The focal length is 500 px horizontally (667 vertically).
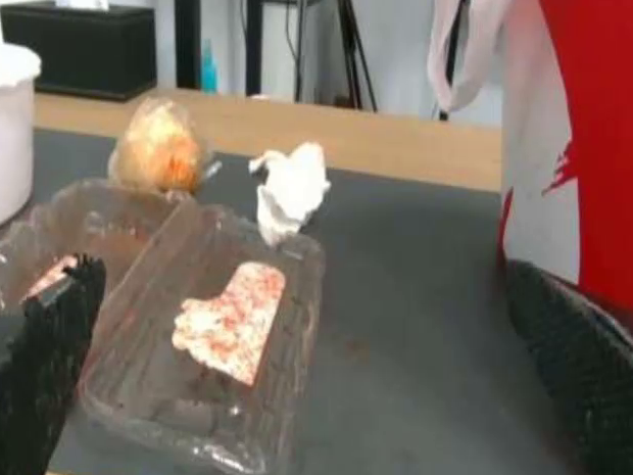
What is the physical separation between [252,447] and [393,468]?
70mm

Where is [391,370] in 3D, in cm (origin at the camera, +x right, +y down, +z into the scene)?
(4.5, 6.1, 30.6)

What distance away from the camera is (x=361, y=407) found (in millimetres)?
278

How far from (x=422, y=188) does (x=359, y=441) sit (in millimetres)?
333

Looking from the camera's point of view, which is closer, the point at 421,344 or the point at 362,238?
the point at 421,344

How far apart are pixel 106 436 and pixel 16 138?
25.7cm

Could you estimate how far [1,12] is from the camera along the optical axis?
2.401ft

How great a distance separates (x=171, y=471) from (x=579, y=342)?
0.622 ft

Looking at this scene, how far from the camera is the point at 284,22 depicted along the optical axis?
180.7 centimetres

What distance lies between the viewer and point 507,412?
0.286 m

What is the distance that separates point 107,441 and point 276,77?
171.8 centimetres

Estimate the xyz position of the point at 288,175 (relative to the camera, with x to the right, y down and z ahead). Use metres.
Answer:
(-0.029, -0.045, 0.486)

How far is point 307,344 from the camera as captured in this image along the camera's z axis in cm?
31.7

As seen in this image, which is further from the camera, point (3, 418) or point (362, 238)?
point (362, 238)

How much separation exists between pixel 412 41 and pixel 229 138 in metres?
2.340

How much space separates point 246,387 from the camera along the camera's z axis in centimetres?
27.6

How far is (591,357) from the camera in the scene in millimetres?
100

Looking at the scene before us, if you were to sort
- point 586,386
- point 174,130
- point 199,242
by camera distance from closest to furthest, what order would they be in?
1. point 586,386
2. point 199,242
3. point 174,130

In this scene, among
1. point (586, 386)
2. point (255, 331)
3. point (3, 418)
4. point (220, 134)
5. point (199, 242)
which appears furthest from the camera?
point (220, 134)

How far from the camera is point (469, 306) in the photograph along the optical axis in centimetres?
36.8

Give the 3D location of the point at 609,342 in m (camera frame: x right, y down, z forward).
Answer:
(0.053, 0.015, 0.096)

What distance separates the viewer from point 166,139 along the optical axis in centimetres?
45.8

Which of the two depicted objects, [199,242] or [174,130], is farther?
[174,130]
